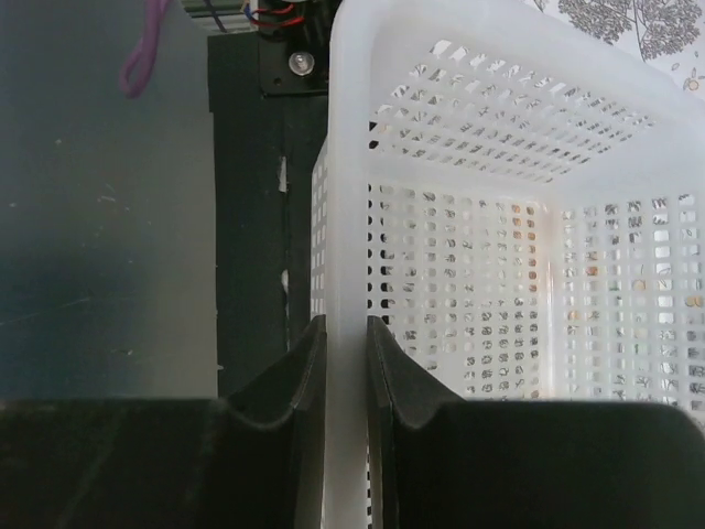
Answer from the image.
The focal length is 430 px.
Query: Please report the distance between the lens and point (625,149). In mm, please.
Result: 255mm
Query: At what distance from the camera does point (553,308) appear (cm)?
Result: 31.9cm
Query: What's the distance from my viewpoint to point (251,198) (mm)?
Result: 340mm
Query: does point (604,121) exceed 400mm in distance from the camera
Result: nope
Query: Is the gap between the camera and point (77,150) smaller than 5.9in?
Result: nope
